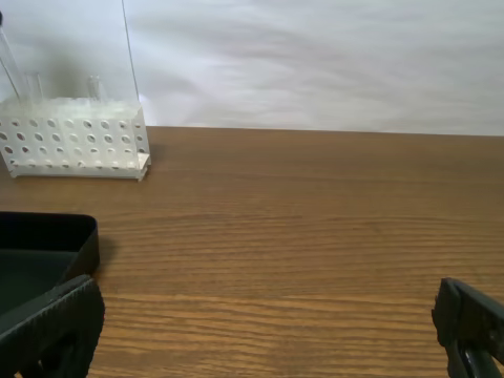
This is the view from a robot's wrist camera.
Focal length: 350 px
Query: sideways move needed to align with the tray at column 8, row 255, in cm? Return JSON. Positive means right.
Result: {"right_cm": -25.9}
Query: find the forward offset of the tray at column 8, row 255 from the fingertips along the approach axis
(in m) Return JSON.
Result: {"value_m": 0.189}
